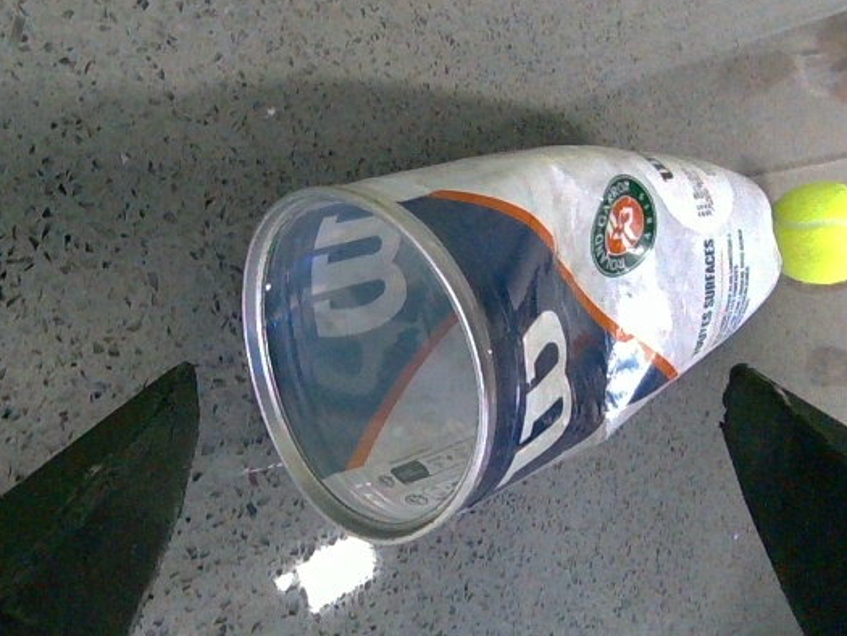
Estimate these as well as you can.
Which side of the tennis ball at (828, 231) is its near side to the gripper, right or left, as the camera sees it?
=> left
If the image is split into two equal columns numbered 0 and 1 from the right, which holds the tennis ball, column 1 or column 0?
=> column 0
